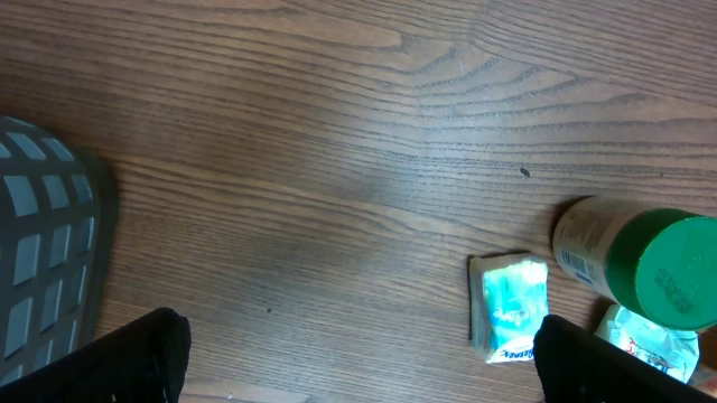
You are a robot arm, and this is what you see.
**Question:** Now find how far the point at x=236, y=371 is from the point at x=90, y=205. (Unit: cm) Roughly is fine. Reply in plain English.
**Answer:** Looks like 16 cm.

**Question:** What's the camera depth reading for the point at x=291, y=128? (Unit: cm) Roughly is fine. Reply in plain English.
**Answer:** Its depth is about 26 cm.

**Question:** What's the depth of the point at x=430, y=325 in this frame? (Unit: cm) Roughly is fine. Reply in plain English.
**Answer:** Its depth is about 28 cm.

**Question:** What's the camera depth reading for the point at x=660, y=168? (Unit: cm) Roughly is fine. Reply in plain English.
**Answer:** Approximately 27 cm.

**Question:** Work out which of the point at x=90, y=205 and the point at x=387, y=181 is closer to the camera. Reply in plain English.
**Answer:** The nearer one is the point at x=90, y=205.

